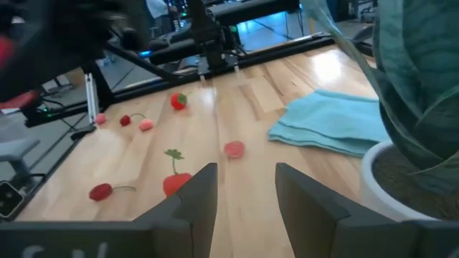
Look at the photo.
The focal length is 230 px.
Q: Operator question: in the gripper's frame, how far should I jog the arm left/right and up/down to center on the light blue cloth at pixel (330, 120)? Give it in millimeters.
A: 147 mm to the right, 55 mm down
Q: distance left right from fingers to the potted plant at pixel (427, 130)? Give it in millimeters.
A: 100 mm to the right
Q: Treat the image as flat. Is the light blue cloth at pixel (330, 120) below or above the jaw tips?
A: above
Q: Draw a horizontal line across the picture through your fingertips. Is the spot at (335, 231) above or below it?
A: below
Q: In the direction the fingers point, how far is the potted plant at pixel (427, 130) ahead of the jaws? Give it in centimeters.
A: 2.3 cm
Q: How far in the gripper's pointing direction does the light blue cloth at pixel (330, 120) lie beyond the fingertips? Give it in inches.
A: 9.5 in
